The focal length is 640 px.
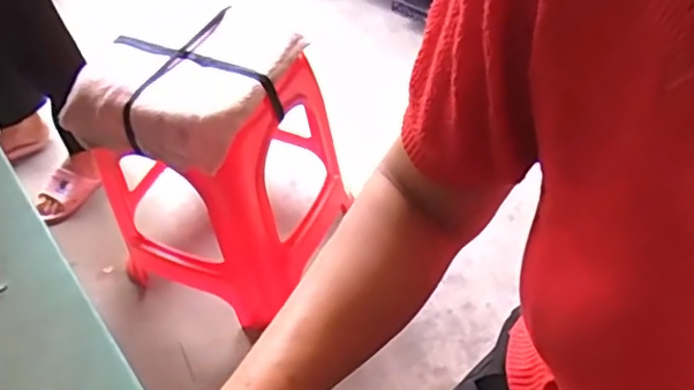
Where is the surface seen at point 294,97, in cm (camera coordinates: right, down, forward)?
(-9.2, -17.1, 112.5)

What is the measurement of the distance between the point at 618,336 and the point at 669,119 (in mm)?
101

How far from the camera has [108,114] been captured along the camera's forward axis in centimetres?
100.4

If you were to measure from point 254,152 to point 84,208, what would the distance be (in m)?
0.693

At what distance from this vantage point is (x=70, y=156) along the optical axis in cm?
159.8

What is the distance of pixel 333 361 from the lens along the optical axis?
1.297 feet

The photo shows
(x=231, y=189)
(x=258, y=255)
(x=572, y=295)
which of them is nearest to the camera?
(x=572, y=295)

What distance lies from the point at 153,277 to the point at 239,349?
0.814 ft

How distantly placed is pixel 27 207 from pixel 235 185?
41.5 centimetres

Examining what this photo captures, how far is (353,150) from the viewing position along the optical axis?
2.397m

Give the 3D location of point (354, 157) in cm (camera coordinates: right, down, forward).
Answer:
(2.8, -13.9, 238.9)

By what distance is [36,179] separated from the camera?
1.583 m

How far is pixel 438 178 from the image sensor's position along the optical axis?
15.13 inches

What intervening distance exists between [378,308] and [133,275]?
1.058 metres

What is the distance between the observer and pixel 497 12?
299 mm

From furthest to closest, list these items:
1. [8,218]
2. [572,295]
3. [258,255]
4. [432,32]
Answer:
[258,255], [8,218], [432,32], [572,295]

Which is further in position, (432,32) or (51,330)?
(51,330)

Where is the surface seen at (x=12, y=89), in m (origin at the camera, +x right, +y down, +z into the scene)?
(-0.780, -0.246, 1.496)

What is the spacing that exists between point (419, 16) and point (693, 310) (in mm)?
1855

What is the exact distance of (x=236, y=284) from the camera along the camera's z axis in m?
1.200

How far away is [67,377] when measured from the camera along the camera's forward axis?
534 mm

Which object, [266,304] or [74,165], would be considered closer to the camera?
[266,304]

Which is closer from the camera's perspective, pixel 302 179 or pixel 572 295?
pixel 572 295
